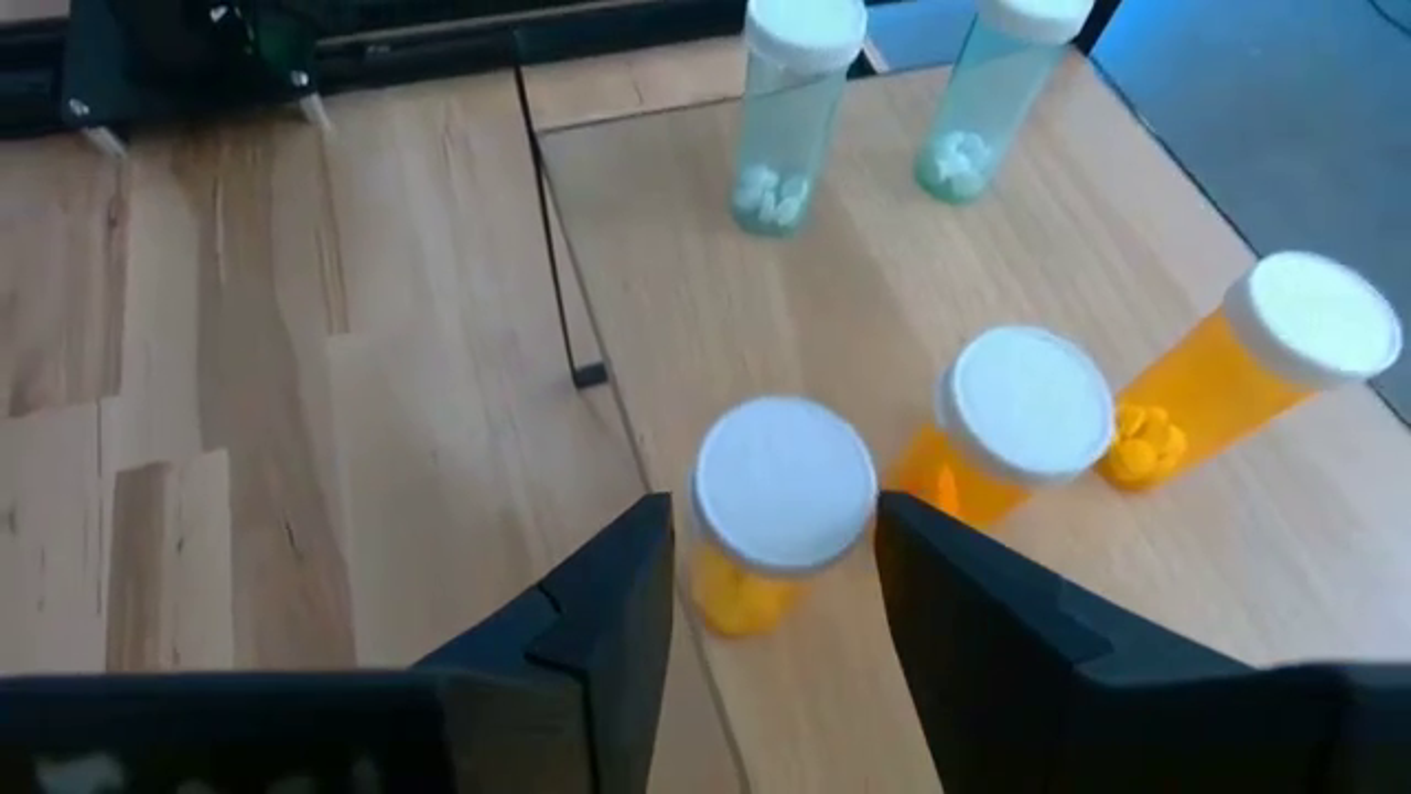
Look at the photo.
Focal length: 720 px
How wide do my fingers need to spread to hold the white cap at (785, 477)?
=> Roughly 2.6 cm.
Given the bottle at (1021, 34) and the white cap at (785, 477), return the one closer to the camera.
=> The white cap.
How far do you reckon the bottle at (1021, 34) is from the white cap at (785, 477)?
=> Roughly 13.3 cm.
